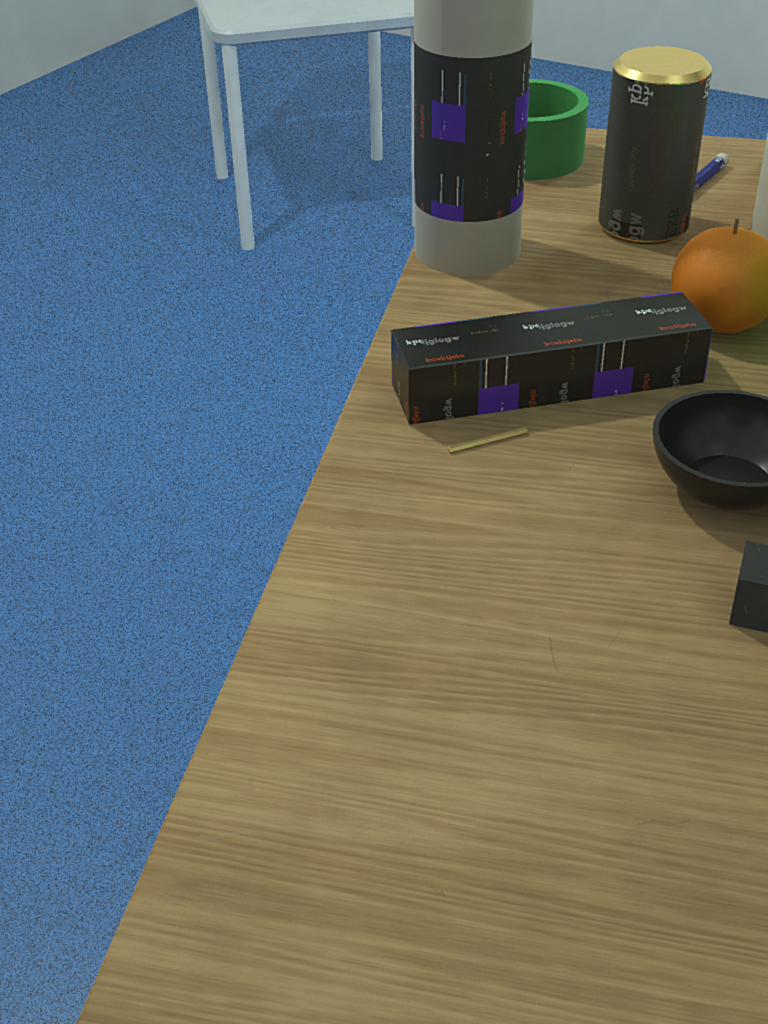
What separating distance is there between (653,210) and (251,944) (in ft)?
1.98

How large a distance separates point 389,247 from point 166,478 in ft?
2.91

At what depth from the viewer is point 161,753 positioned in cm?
157.4

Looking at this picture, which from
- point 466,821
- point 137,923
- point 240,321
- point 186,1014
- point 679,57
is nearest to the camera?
point 186,1014

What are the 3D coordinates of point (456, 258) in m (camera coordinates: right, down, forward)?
(0.050, -0.175, 0.855)

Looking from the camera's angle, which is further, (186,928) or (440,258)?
(440,258)

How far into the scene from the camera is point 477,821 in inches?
19.75

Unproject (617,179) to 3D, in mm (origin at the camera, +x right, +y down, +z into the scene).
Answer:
(164, -234, 871)

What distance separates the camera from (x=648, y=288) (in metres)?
0.84

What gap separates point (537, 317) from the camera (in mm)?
738

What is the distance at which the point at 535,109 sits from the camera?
1.03 m

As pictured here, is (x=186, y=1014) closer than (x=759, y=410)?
Yes

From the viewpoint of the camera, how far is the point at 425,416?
719mm

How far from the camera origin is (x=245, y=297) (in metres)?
2.49

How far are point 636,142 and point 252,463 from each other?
1.28m

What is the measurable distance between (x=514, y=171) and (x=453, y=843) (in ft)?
1.62

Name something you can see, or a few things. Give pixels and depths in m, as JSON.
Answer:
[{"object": "box", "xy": [548, 356], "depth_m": 0.712}]

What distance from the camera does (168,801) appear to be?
1.51 meters
